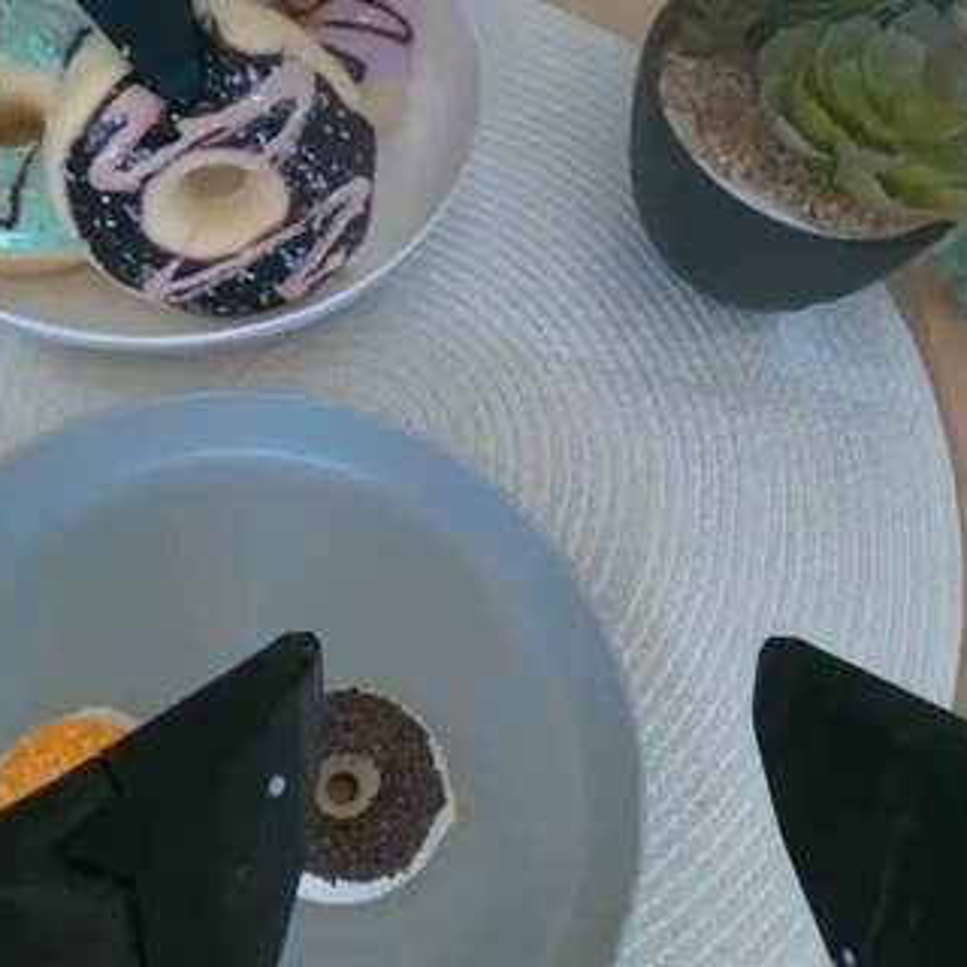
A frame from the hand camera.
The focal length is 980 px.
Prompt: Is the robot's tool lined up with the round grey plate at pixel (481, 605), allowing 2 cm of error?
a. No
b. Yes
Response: a. No

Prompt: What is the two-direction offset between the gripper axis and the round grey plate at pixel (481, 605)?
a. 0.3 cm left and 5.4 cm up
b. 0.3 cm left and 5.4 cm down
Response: b. 0.3 cm left and 5.4 cm down

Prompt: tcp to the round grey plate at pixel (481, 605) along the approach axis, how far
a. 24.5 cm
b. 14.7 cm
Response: b. 14.7 cm

